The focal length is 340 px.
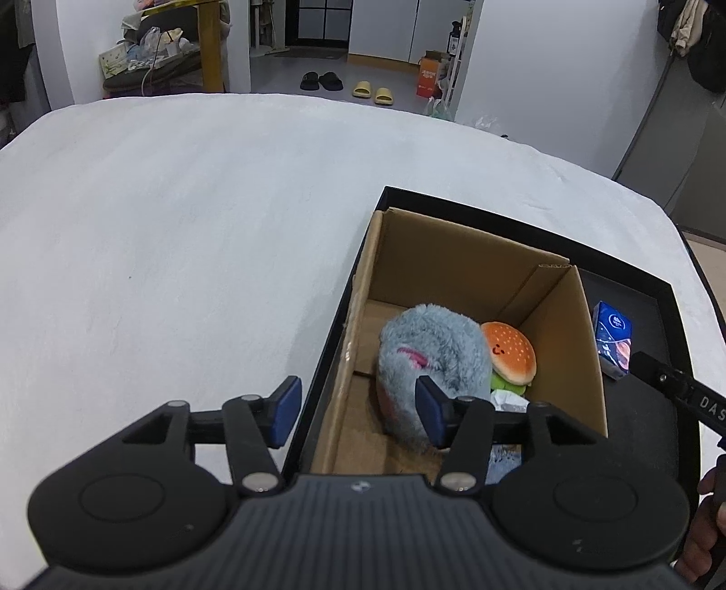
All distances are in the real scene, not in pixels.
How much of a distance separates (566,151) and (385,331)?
5.222 ft

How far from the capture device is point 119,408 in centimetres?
20.5

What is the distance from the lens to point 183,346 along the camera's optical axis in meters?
0.245

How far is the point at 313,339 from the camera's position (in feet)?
0.862

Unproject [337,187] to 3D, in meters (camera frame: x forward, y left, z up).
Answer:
(0.390, 0.025, 0.136)

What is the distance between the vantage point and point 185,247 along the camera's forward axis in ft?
1.015

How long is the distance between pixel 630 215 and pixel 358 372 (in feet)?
1.901

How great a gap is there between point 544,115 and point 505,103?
0.622ft

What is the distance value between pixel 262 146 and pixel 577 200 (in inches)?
19.78

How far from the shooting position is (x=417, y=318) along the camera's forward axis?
0.198 meters

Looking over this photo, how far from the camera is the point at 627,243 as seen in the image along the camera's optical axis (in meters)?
0.403

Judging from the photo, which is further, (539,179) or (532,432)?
(539,179)

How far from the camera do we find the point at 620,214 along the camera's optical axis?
1.474 ft

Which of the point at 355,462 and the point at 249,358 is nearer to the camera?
the point at 355,462

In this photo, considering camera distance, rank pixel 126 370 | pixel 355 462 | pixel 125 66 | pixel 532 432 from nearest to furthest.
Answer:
1. pixel 532 432
2. pixel 355 462
3. pixel 126 370
4. pixel 125 66

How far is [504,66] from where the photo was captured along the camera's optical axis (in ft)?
3.404

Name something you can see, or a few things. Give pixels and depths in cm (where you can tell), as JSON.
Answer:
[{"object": "burger plush", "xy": [511, 352], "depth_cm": 21.7}, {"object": "black tray", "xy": [645, 409]}, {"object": "cluttered side table", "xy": [154, 50], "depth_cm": 88.4}, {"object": "orange carton", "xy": [431, 75], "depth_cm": 162.0}, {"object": "cardboard box", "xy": [458, 263], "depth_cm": 23.1}, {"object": "blue tissue pack", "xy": [613, 341], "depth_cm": 25.8}]

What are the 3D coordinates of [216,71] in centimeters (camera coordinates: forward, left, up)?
(85.3, 46.7, 75.7)
